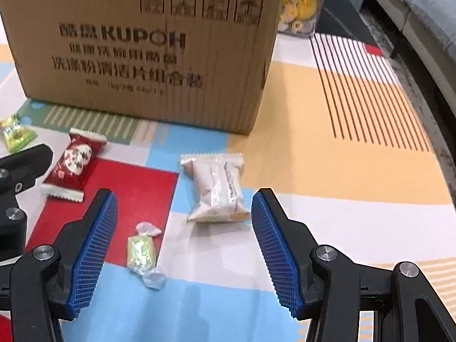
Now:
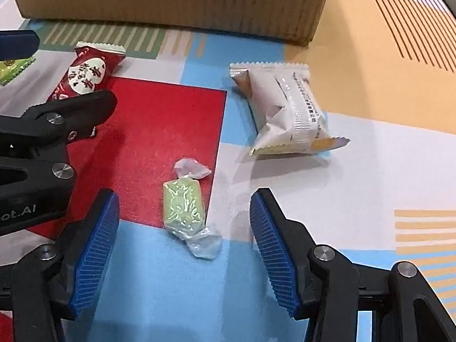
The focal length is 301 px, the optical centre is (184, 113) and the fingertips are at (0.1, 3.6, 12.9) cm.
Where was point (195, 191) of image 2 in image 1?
[149, 244]
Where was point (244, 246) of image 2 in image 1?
[182, 283]
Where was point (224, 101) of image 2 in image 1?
[176, 181]
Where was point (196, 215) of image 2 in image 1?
[149, 260]
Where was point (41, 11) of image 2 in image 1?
[42, 95]
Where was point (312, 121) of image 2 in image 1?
[231, 200]
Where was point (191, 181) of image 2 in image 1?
[147, 237]
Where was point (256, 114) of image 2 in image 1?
[196, 192]
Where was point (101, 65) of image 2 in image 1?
[88, 150]
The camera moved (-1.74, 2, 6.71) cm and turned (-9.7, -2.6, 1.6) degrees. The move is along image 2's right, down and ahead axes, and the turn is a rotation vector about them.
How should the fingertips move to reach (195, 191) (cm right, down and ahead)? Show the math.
Match in image 1: (149, 244)
Lens distortion: too large to triangulate
Depth by eye ~ 13.0 cm
Right of the camera = (x - centre x) * depth / focal length = (195 - 184) * 13.0 / 301 = 0.5 cm
Down from the camera = (y - centre y) * depth / focal length = (191 - 113) * 13.0 / 301 = 3.4 cm
From the fingertips = (right, down, depth) - fingertips = (0.5, 3.4, 13.0) - (0.1, 3.6, 12.9) = (0.4, -0.2, 0.1) cm
Between the fingers? yes
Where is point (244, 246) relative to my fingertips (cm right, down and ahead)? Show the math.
Match in image 1: (182, 283)
Lens distortion: too large to triangulate
Depth by eye ~ 12.3 cm
Right of the camera ~ 2.7 cm
Down from the camera ~ 5.9 cm
From the fingertips = (right, down, depth) - fingertips = (2.7, 5.9, 12.3) - (0.1, 3.6, 12.9) = (2.6, 2.3, -0.6) cm
Between the fingers? no
